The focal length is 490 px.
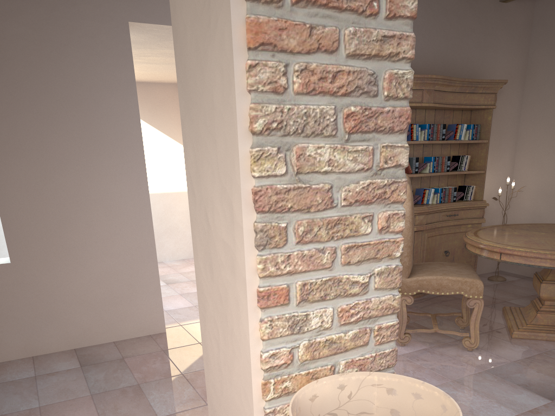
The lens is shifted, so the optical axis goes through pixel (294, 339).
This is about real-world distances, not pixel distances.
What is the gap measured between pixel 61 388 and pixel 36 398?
166 mm

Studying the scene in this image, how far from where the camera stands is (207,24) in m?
1.04

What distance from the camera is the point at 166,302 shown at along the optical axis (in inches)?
195

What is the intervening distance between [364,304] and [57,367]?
287cm

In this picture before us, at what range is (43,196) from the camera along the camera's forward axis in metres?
3.39

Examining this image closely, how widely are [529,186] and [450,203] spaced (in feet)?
4.02

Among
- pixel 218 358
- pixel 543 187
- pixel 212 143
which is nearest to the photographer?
pixel 212 143

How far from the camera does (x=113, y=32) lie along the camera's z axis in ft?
10.8

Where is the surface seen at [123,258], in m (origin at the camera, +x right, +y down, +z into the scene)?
(-1.31, -0.62, 3.77)

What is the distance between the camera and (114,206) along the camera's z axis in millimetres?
3631

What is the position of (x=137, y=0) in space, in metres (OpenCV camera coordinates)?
(-1.05, -2.29, 3.32)

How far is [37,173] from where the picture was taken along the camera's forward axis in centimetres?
334

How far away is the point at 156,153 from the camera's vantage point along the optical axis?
6.40m

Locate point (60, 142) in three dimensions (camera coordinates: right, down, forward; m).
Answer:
(-1.59, -1.34, 3.35)

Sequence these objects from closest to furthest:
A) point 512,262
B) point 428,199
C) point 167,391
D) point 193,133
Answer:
point 193,133
point 167,391
point 512,262
point 428,199

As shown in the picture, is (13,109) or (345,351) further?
(13,109)

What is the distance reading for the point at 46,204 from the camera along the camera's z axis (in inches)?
134

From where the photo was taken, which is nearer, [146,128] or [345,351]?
[345,351]

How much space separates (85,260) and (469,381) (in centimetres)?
284

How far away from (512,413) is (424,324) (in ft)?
5.02

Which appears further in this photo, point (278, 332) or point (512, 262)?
point (512, 262)

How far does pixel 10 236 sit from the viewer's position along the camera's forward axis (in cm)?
337

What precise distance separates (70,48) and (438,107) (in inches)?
121
